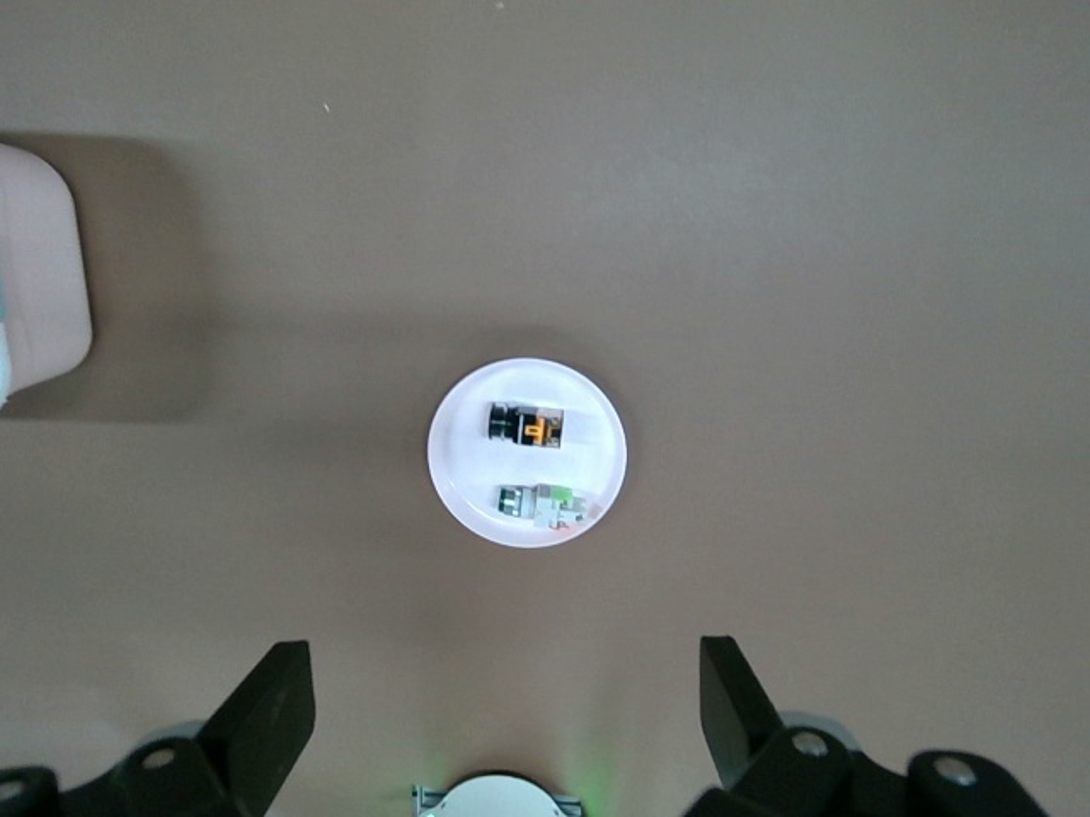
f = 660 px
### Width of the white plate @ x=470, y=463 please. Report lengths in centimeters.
18.5

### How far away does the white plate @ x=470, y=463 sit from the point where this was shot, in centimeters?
63.0

